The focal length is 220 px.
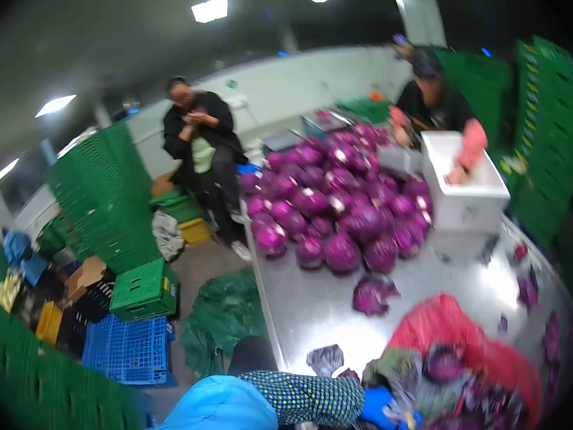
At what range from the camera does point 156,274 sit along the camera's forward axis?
60.55 inches

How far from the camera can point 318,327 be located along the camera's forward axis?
1.946 feet

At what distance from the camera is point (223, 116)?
1.456 m

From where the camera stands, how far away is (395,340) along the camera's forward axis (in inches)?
18.81

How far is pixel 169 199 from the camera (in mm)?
1983

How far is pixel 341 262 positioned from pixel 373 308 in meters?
0.184

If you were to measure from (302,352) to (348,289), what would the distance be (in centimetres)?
24.8

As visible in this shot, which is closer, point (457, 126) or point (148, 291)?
point (457, 126)

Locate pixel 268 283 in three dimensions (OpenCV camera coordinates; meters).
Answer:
(-0.063, 0.245, 0.761)

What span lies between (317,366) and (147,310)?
153.2cm

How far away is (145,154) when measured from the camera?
4.568 meters

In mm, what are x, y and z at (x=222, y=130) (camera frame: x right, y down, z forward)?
(-459, -614, 1466)

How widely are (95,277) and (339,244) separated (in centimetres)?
204.5

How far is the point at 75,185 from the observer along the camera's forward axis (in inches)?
40.15

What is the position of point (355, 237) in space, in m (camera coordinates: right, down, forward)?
(0.225, 0.073, 0.692)

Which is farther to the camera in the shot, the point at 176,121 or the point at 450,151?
the point at 176,121

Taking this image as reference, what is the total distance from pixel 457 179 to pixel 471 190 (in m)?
0.081

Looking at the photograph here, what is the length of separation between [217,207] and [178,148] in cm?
59.9

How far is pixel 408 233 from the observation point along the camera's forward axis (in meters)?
0.668

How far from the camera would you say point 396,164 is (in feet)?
2.820
